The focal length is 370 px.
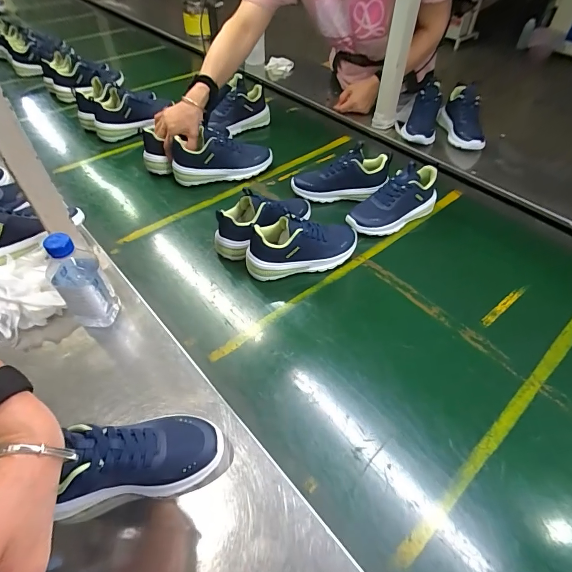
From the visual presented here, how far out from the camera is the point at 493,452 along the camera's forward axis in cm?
48.5

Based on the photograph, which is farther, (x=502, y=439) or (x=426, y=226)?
(x=426, y=226)

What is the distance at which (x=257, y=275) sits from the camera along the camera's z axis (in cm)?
66.8

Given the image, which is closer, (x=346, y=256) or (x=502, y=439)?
(x=502, y=439)

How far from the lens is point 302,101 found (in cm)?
110.2

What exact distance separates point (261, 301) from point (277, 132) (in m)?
0.638

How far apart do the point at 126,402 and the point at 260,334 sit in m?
0.216

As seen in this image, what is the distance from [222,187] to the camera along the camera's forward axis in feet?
2.791

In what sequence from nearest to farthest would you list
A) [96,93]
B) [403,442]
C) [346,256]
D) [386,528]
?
[386,528] < [403,442] < [346,256] < [96,93]

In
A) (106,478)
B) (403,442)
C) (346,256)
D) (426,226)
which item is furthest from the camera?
(426,226)

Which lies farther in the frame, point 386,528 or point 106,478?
point 386,528

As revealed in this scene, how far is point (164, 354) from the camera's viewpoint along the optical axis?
1.788ft

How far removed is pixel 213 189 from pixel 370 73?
23.27 inches

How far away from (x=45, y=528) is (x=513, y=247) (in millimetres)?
873

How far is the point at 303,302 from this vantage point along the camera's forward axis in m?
0.652

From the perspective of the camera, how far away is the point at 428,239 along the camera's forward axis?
0.801 metres

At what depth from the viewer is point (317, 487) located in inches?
17.92

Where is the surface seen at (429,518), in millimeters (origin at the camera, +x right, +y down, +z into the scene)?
(171, 277, 436)

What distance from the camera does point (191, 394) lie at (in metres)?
0.505

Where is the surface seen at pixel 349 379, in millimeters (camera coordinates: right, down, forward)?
(95, 141, 551)

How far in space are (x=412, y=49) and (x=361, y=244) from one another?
57.8 centimetres

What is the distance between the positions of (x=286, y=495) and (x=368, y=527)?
10.5cm

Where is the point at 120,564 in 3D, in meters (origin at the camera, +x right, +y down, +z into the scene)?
(-0.235, 0.394, 0.517)
